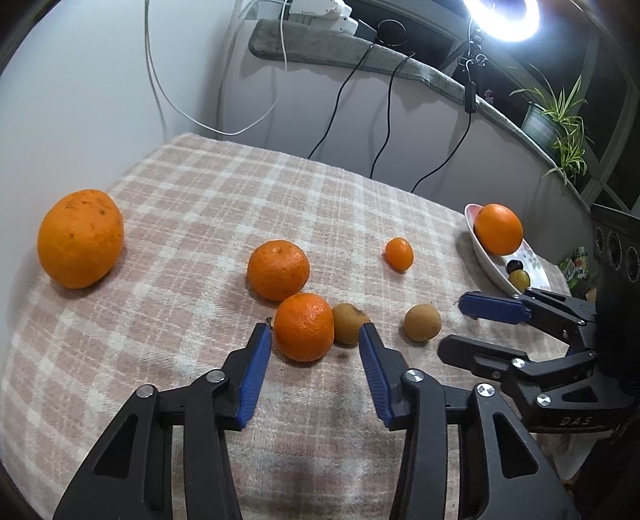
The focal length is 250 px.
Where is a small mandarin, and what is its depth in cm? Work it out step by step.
Position in the image: (399, 253)
Edge pixels: (388, 241), (410, 267)
Size in pixels = √((410 - 388)² + (267 - 241)²) = 34 px
True size ≈ 2.9 cm
Distance from the camera = focal length × true size / size in pixels = 250 × 2.9 / 34 = 21.3 cm
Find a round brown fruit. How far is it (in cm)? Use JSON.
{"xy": [422, 322], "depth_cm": 15.1}
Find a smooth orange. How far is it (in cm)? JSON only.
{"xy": [498, 229], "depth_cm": 23.6}
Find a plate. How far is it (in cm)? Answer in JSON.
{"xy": [486, 256], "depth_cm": 21.0}
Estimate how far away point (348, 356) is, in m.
0.143
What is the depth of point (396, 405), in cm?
6.7
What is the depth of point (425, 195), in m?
0.510
